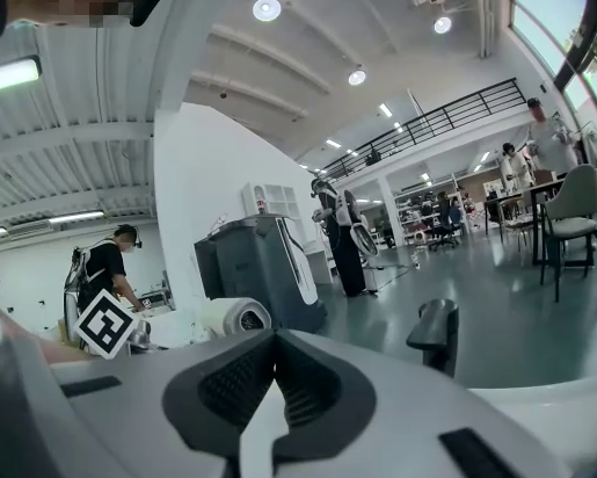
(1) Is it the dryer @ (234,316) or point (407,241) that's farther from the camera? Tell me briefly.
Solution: Between the dryer @ (234,316) and point (407,241), the greater distance from the camera belongs to point (407,241).
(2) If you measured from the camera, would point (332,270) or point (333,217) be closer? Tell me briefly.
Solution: Out of point (332,270) and point (333,217), closest to the camera is point (333,217).
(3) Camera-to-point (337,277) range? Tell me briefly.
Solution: Measured from the camera, point (337,277) is 3.21 meters away.
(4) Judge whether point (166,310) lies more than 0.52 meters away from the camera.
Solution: yes
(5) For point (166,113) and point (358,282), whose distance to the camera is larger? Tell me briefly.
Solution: Of point (166,113) and point (358,282), the more distant from the viewpoint is point (358,282).
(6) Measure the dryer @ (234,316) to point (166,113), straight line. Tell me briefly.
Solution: The dryer @ (234,316) and point (166,113) sit about 2.03 meters from each other.
